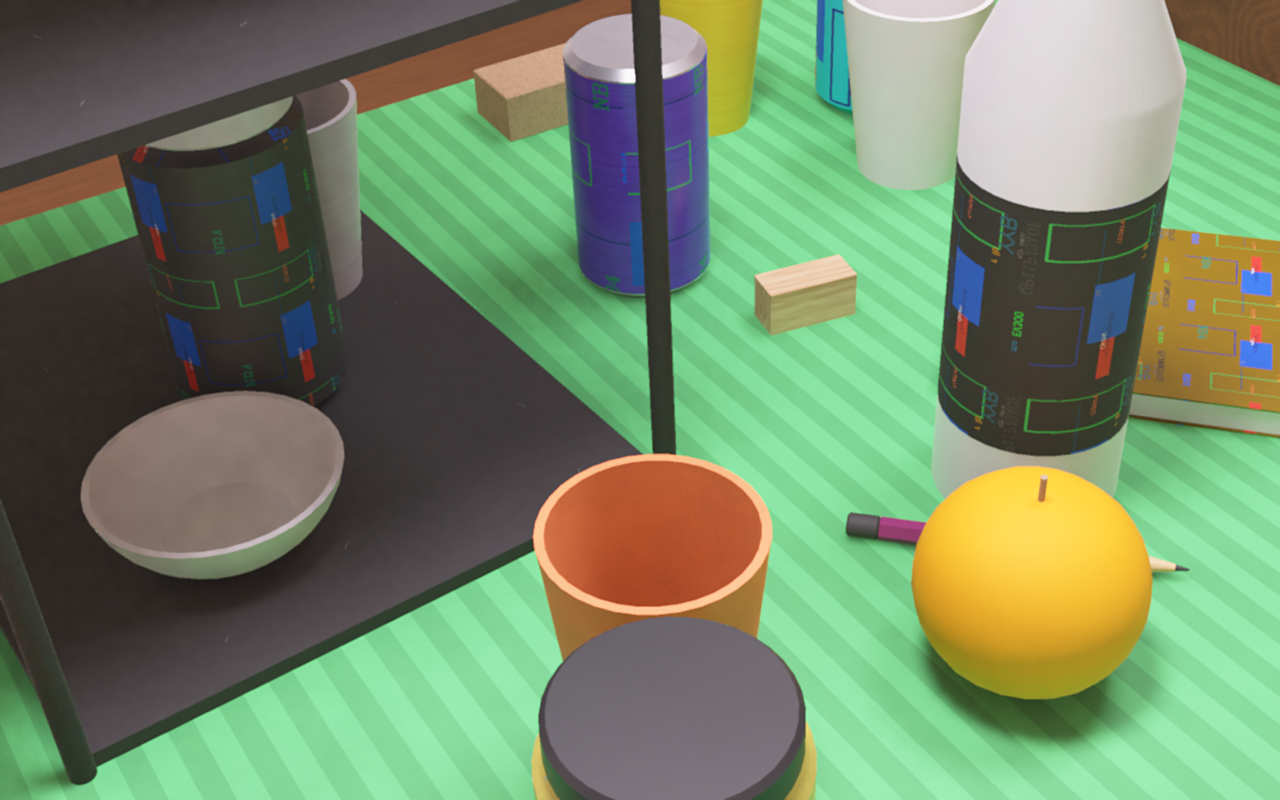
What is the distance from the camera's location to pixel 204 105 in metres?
0.498

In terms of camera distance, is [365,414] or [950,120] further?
[950,120]

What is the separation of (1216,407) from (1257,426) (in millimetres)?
19

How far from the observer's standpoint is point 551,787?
0.448m

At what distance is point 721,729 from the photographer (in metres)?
0.441

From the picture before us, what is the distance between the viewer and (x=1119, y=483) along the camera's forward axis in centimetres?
69.7

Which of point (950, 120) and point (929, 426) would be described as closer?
point (929, 426)

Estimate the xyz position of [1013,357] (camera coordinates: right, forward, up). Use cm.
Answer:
(13.9, 62.7, 1.6)

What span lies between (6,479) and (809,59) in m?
0.535

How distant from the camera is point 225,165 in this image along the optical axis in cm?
65.7

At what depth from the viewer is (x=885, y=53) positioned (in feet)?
2.753

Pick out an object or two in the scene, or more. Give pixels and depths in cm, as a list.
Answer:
- bowl [214, 483]: 70.3 cm
- jar [240, 256]: 68.2 cm

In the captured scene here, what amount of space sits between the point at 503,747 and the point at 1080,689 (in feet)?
0.666

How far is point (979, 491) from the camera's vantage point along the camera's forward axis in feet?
1.928

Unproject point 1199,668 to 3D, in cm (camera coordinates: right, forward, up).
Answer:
(20.4, 61.4, -9.8)

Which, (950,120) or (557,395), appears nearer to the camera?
(557,395)

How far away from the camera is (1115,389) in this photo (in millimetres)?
641

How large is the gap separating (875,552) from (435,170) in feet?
1.248
